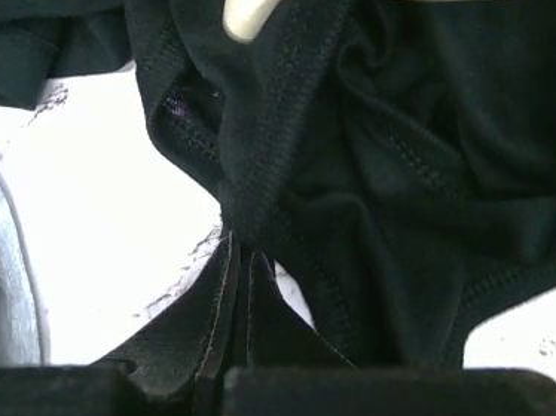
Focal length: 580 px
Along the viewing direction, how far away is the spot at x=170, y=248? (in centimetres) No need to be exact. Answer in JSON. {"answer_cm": 21}
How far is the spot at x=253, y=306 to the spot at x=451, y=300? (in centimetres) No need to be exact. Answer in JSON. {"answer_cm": 9}
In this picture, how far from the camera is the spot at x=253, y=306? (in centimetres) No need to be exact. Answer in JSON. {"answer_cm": 11}
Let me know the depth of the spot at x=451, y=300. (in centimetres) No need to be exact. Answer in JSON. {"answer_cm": 18}
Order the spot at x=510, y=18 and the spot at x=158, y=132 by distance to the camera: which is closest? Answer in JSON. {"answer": "spot at x=510, y=18"}
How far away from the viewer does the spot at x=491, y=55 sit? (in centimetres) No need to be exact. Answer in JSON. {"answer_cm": 15}
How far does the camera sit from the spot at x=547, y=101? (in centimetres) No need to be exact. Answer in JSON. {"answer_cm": 15}
